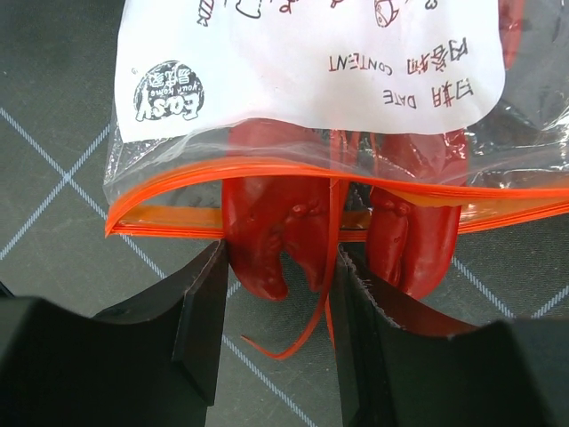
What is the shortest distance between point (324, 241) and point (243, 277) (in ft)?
0.122

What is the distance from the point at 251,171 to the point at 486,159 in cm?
8.2

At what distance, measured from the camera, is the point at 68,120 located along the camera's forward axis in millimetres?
183

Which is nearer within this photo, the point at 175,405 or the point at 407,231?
the point at 175,405

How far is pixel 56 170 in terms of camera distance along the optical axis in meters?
0.185

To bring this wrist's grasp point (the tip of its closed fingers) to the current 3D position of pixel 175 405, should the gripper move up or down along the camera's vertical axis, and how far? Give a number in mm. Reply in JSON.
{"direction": "down", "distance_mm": 25}

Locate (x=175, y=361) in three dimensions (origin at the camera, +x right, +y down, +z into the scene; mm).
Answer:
(-24, 32, 75)

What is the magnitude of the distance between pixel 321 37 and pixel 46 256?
0.181m

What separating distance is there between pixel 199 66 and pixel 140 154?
0.132 ft

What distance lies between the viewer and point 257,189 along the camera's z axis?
0.437ft

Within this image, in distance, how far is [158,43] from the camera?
121 mm

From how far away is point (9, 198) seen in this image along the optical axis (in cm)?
19.0

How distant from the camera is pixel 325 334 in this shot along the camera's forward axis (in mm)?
173

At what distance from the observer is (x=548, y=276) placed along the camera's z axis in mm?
158

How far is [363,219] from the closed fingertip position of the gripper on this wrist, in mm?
40

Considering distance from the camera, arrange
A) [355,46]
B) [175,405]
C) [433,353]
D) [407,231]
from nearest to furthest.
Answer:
[433,353] → [175,405] → [355,46] → [407,231]

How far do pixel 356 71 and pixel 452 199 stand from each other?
0.054m

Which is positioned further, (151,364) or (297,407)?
(297,407)

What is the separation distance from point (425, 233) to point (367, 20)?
0.075m

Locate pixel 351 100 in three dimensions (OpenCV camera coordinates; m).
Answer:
(0.021, -0.036, 0.113)

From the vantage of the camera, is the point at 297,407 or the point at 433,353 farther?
the point at 297,407

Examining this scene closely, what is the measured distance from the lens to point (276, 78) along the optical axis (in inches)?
4.56

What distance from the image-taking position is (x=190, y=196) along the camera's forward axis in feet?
0.538

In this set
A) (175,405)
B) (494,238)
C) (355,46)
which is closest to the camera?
(175,405)

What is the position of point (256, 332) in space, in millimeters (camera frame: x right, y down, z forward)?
(-15, 61, 177)

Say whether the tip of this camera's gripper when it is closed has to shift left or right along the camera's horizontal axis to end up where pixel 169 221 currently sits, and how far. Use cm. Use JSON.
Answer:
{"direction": "left", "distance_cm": 4.8}

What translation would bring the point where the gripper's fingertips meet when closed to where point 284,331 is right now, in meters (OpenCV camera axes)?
(0.002, 0.042, 0.026)
